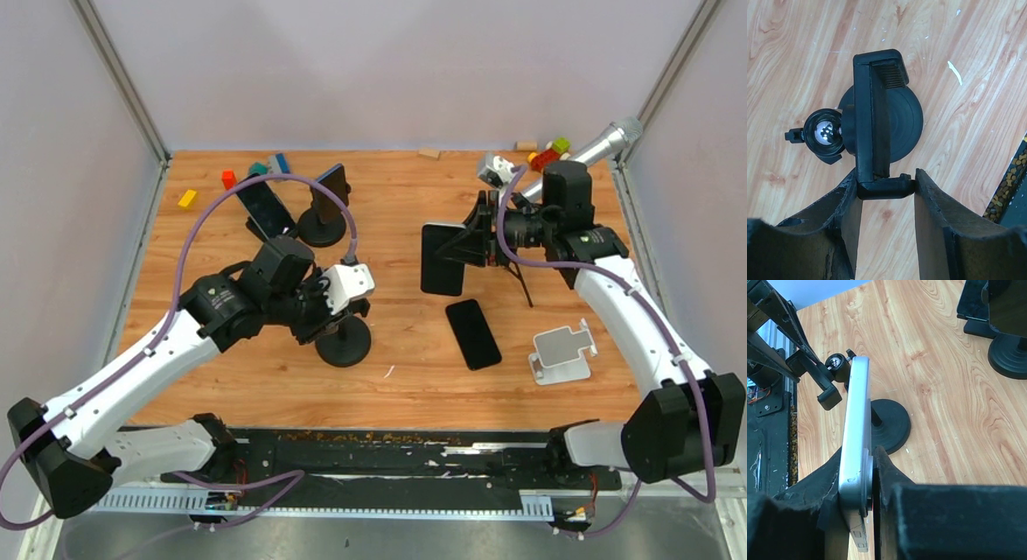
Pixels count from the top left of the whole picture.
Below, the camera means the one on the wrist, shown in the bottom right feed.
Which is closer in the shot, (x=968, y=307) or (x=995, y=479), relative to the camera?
(x=995, y=479)

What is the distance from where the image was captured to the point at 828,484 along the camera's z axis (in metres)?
0.085

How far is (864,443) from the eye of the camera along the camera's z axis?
9.2 centimetres

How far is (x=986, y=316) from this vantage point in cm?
44.7

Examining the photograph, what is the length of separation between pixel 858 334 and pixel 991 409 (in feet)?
1.164

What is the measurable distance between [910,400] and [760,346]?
28.7 cm

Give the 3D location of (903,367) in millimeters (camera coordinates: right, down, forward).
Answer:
(34, -110, 523)

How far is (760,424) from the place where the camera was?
1.788ft

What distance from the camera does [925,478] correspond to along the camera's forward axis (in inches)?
16.04

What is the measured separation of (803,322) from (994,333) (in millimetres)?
494

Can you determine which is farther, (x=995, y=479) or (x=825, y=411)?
(x=825, y=411)

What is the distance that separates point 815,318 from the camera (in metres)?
0.682

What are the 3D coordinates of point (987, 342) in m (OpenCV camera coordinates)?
(0.197, -0.152, 0.500)

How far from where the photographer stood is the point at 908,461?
427mm

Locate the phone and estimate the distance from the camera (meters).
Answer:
(854, 414), 0.095 meters

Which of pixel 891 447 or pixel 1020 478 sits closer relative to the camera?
pixel 1020 478

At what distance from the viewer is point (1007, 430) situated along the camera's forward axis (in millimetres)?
411

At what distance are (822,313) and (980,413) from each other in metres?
0.511
